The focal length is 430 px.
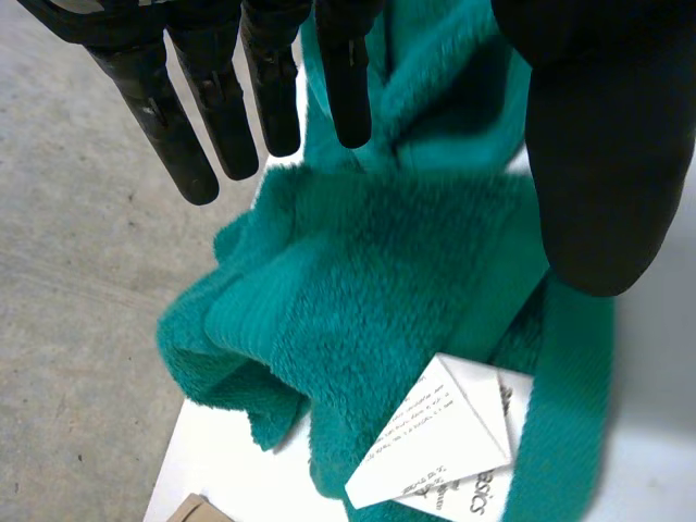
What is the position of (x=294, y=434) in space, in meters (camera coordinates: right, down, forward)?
(-0.036, 0.111, 0.279)

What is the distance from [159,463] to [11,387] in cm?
20.5

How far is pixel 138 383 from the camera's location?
582 millimetres

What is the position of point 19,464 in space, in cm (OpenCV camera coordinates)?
(-39.3, 23.9, 50.5)

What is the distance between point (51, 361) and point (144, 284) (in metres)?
0.145

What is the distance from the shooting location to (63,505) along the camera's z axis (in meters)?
0.519

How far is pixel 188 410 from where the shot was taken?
560 millimetres

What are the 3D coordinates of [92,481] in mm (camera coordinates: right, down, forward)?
(-326, 276, 538)

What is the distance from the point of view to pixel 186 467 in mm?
467

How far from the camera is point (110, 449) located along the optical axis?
553mm

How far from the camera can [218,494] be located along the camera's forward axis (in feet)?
1.154

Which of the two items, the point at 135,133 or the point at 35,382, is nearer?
the point at 35,382

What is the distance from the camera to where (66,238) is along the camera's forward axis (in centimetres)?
56.6

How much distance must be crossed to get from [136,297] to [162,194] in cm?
15.9

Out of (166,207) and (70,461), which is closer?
(70,461)

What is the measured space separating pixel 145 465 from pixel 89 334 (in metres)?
0.192

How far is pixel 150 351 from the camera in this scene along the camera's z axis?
0.596 m

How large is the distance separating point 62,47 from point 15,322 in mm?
388

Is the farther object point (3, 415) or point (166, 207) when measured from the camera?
point (166, 207)

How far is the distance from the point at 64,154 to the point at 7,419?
1.129 feet

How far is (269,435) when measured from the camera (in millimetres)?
291
